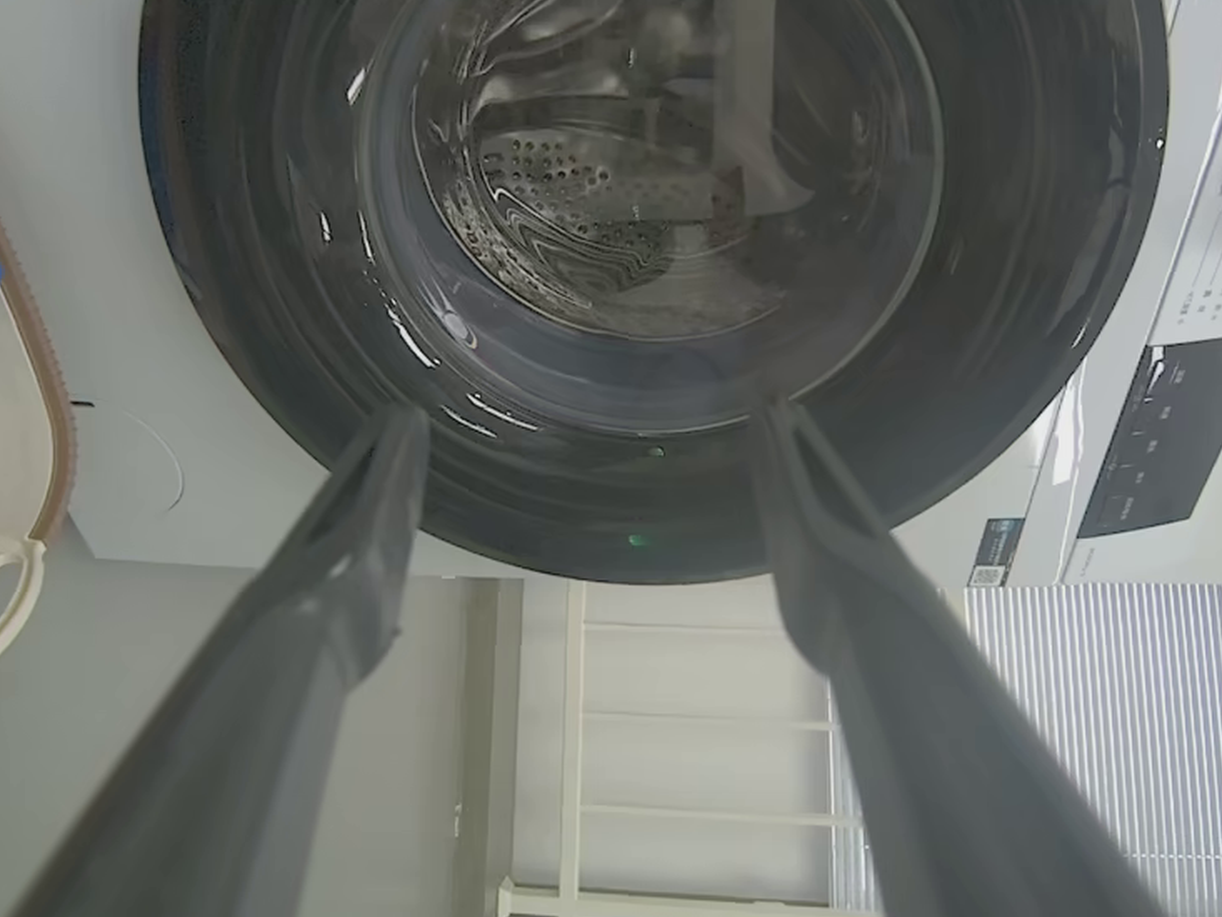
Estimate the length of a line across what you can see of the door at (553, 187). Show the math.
Real size ≈ 49.1 cm
Endpoints: (152, 187), (1156, 187)
Size in pixels = 1156 - 152 = 1004 px
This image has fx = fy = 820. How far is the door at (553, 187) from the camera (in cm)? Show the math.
Distance from the camera = focal length × real size / size in pixels = 820 × 49.1 / 1004 = 40.1 cm
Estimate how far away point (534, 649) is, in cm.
210.8
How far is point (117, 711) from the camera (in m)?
0.719
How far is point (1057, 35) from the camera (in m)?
0.354
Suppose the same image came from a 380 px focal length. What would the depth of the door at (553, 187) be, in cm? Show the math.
Distance from the camera = focal length × real size / size in pixels = 380 × 49.1 / 1004 = 18.6 cm
